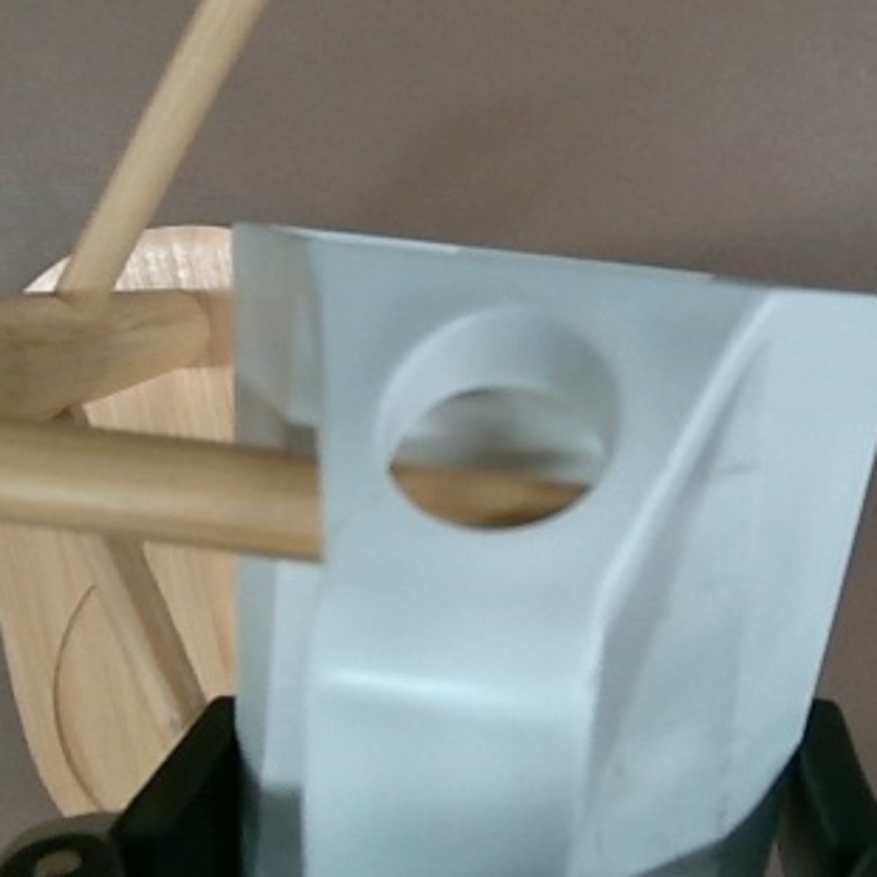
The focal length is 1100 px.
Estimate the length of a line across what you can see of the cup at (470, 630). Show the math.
Real size ≈ 8.2 cm
Edge pixels: (241, 630), (830, 630)
Apparent size = 830 − 241 = 589 px
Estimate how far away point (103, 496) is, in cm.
9.9
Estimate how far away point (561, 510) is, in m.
0.125
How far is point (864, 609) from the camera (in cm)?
40.2
